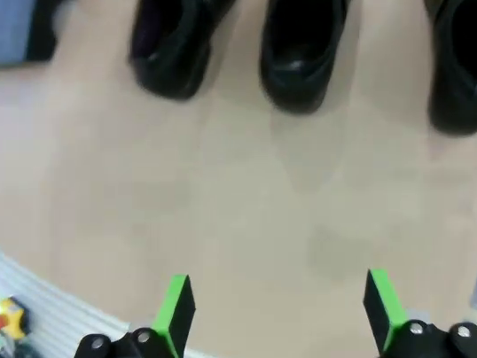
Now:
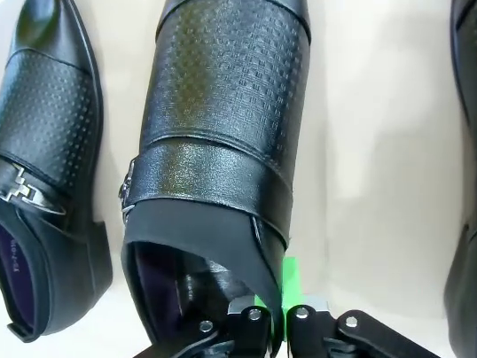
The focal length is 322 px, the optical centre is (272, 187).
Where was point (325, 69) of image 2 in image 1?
out of view
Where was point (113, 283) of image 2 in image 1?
[194, 96]
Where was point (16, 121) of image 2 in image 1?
out of view
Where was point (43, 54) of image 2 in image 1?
out of view
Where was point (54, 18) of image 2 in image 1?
out of view
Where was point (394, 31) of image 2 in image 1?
out of view
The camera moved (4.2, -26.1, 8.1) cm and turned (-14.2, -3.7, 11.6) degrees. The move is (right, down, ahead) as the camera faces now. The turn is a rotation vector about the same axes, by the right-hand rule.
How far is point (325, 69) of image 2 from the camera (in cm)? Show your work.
In image 1: out of view, so can't triangulate
Depth ≈ 17.0 cm
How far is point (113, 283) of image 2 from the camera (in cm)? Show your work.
In image 1: (194, 96)
Lens distortion: too large to triangulate
Depth ≈ 25.4 cm
